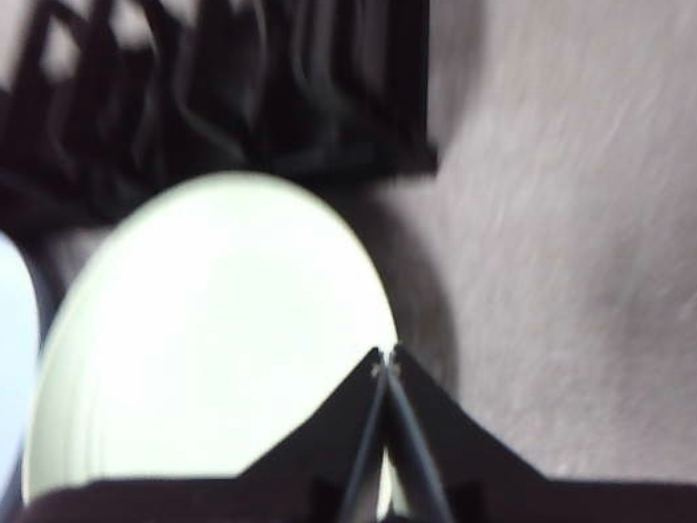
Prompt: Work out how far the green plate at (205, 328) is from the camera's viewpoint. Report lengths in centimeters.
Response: 28.7 centimeters from the camera.

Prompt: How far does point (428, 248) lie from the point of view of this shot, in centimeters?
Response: The depth is 24.2 centimeters.

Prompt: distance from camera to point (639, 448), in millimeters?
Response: Roughly 183 millimeters from the viewpoint.

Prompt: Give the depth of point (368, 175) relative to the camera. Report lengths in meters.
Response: Estimated at 0.255 meters.

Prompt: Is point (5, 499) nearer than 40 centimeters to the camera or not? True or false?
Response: True

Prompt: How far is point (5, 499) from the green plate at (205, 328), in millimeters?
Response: Somewhere around 141 millimeters.

